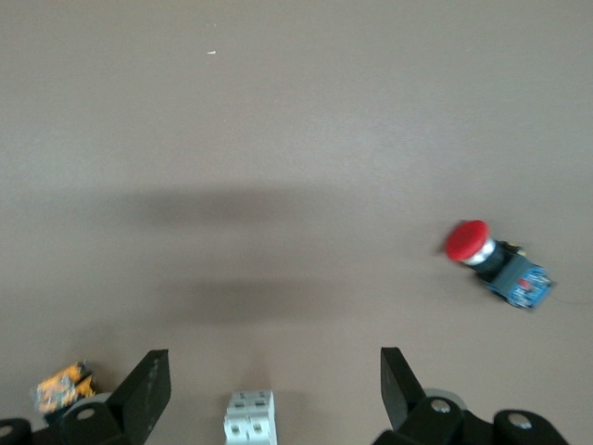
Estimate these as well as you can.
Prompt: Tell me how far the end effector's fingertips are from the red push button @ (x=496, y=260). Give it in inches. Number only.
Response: 7.7

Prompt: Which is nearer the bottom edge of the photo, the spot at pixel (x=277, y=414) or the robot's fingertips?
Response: the spot at pixel (x=277, y=414)

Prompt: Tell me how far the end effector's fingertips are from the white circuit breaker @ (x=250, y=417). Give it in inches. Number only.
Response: 6.0

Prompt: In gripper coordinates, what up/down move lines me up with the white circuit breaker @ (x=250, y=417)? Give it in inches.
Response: down: 4.2

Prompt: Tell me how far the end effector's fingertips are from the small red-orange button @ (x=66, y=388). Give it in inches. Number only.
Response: 9.0

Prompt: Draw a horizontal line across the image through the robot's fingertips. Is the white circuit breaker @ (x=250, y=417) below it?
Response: yes

